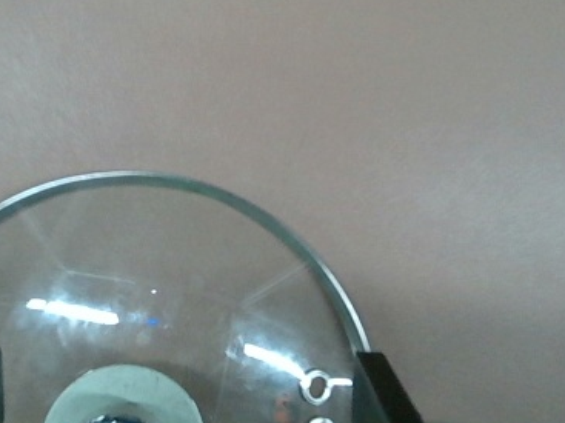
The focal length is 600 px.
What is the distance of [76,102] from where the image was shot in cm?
28.4

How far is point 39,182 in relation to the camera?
282mm

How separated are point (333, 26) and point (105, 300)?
0.587ft

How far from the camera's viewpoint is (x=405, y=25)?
1.017 feet

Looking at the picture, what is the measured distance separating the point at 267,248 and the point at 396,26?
132mm

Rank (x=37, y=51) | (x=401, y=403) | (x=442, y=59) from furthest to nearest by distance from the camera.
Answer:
1. (x=442, y=59)
2. (x=37, y=51)
3. (x=401, y=403)

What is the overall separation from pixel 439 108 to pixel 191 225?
0.461ft

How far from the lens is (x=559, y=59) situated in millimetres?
324

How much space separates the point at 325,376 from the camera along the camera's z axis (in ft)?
1.00

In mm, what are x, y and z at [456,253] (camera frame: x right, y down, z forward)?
(87, 20, 317)

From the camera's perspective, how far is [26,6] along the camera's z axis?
0.28m

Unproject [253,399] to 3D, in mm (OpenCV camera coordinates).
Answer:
(-15, 91, 301)

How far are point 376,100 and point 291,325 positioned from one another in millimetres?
121

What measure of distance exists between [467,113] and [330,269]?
0.354ft

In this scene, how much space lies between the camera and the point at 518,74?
320mm

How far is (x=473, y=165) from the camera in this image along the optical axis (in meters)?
0.32

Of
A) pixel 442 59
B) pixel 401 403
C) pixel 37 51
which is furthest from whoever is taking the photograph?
pixel 442 59

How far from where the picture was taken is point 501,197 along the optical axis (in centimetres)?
32.0

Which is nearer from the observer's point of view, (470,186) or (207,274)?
(207,274)

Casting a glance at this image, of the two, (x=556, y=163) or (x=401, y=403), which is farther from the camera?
(x=556, y=163)

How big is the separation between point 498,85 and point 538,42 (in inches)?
1.28

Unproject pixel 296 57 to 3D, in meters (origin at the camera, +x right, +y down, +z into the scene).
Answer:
(0.007, -0.079, 0.301)

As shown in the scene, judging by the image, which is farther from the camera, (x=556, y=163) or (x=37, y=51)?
(x=556, y=163)
